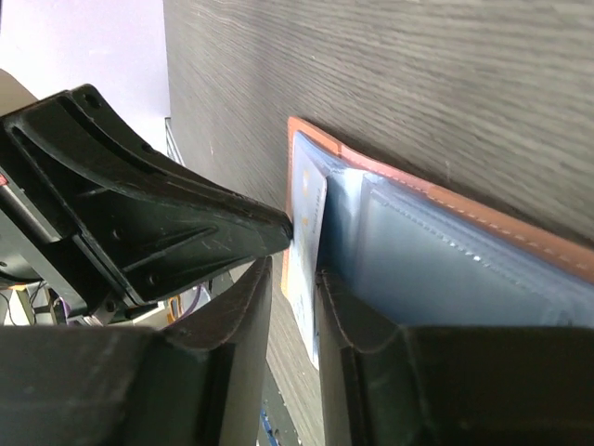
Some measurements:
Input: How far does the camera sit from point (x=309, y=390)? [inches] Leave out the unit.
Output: 8
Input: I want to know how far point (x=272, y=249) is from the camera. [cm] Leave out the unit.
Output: 18
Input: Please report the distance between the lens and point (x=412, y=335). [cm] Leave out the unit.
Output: 4
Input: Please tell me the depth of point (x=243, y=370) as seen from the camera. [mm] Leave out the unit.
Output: 85
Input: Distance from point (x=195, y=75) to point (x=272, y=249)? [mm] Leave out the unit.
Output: 293
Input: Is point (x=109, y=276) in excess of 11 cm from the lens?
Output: yes
